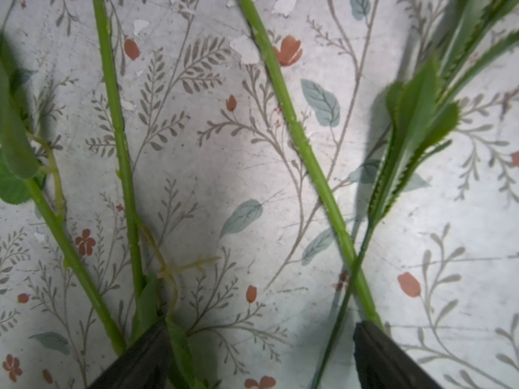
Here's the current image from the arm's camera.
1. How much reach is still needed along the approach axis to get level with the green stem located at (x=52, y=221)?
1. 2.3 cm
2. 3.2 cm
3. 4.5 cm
3
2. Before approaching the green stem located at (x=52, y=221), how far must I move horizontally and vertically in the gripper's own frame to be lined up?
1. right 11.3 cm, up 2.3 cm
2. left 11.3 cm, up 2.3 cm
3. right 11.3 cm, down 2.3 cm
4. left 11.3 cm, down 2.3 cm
2
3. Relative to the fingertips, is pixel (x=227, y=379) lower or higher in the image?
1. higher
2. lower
2
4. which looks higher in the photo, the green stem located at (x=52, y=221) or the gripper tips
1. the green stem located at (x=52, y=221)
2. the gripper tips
1
